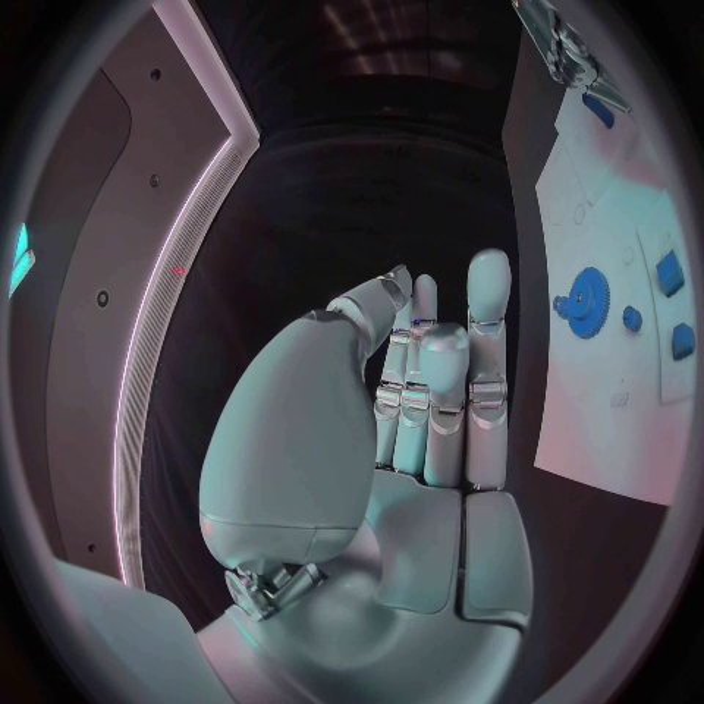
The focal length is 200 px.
estimated depth of the spot at (336, 137) (centimetres) ... 87.4
the spot at (495, 169) depth (from camera) (centimetres) ... 58.5
sensor-to-spot at (453, 229) distance (centimetres) ... 58.4
the spot at (336, 137) ↔ the spot at (200, 357) distance (centimetres) ... 118.0
the spot at (242, 153) depth (from camera) (centimetres) ... 109.5
the spot at (242, 153) to the spot at (495, 169) straight line (centimetres) ... 165.7
